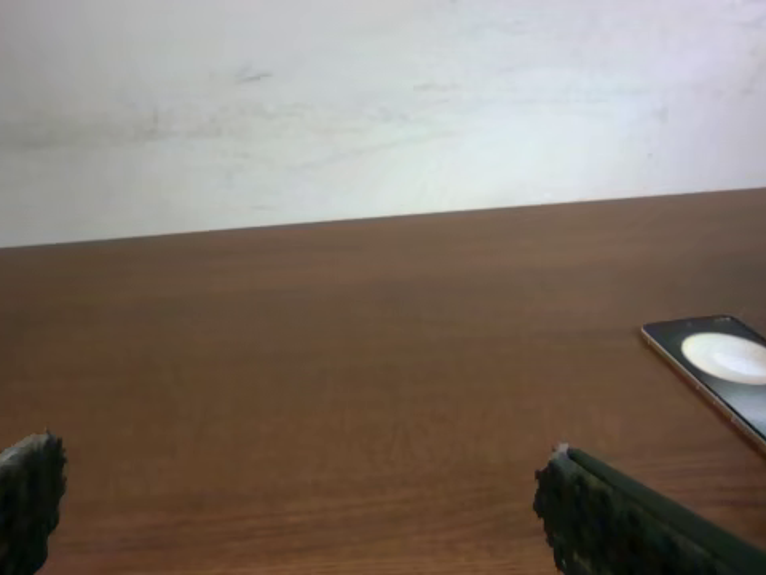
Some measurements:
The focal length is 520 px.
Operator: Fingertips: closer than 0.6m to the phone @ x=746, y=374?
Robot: yes
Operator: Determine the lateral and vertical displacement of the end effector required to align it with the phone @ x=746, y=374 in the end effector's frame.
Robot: right 0.281m / down 0.124m
